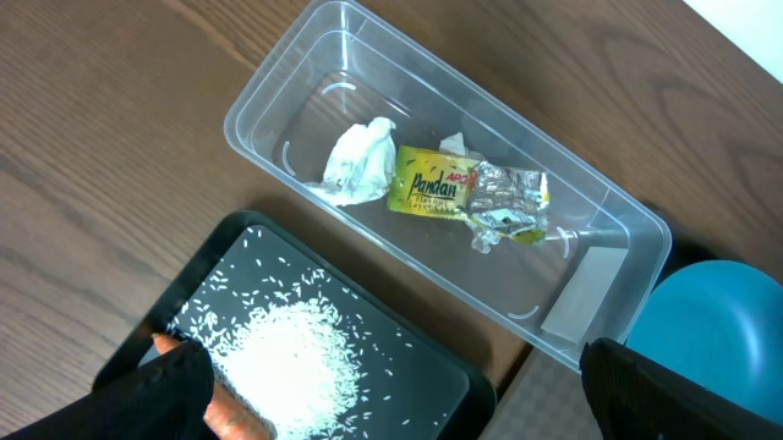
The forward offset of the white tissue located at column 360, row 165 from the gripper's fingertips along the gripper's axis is 24.2 centimetres.
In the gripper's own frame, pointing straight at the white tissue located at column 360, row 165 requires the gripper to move down.
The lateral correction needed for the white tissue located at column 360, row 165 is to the left.
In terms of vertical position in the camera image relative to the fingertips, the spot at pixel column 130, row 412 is further down.
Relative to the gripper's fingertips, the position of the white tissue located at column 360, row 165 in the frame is higher.
